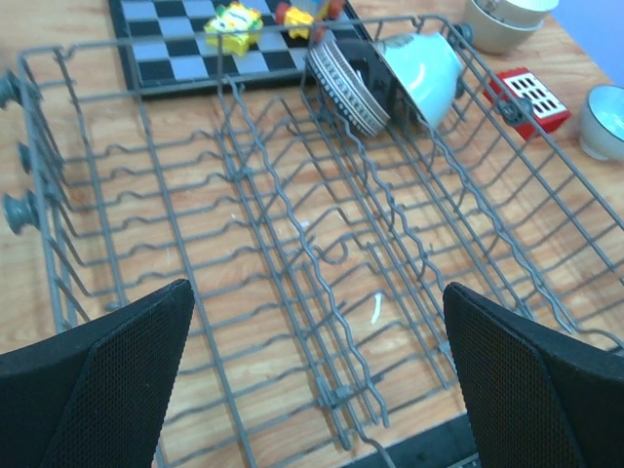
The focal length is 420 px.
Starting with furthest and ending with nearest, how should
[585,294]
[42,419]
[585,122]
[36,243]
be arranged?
[585,122] > [585,294] > [36,243] > [42,419]

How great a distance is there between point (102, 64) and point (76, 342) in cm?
48.2

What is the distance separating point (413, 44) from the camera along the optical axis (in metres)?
0.430

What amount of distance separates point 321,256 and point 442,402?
165mm

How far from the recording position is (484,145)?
1.740 ft

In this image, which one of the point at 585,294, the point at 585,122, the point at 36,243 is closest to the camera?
the point at 36,243

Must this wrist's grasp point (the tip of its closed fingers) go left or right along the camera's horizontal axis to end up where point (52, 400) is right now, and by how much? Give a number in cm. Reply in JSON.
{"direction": "left", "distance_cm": 4.6}

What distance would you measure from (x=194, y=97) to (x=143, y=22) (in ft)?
0.387

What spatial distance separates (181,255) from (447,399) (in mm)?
262

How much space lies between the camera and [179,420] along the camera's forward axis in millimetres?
310

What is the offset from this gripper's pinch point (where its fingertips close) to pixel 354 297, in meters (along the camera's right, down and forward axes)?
(0.038, 0.039, 0.239)

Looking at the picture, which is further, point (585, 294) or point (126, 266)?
point (585, 294)

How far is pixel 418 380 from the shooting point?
35.9cm

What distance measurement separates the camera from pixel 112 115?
0.444 meters

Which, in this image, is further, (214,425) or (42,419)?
(214,425)

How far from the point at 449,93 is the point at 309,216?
0.658ft

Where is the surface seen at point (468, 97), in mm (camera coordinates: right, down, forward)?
(216, -189, 577)

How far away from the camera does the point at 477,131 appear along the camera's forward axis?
1.770 feet

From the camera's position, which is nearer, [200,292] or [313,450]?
[313,450]

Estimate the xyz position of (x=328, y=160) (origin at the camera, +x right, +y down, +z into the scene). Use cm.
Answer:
(1.8, -8.1, 46.8)

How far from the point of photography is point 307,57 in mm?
430

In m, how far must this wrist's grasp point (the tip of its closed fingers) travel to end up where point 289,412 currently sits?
0.212

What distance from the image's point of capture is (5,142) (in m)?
0.404

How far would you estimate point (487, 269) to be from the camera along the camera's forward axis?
43.2 cm

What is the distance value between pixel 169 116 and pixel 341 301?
272mm

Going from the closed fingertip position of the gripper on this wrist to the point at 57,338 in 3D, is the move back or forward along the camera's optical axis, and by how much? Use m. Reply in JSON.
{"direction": "back", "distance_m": 0.060}

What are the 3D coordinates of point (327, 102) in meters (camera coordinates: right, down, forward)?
(0.019, -0.161, 0.517)
